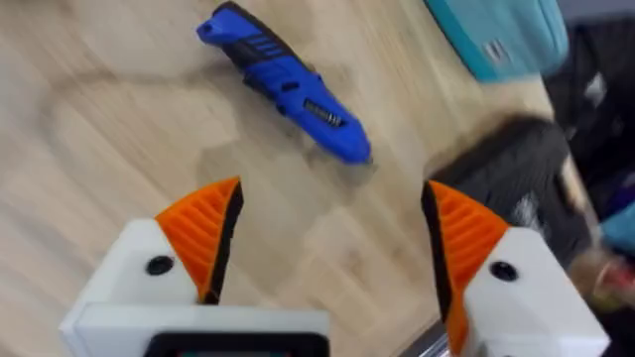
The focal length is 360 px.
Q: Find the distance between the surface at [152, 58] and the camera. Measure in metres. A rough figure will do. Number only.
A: 0.33
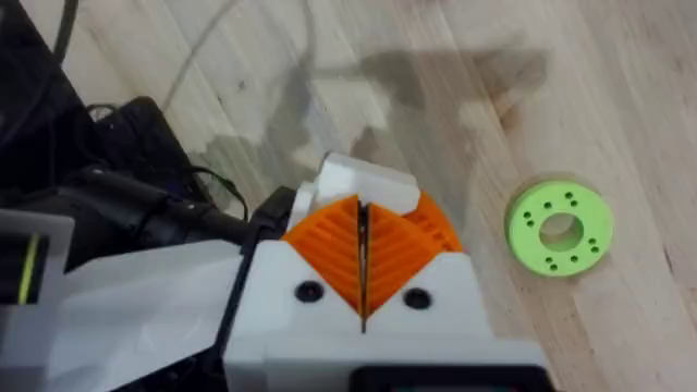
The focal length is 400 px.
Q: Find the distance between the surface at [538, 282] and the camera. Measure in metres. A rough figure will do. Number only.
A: 0.39
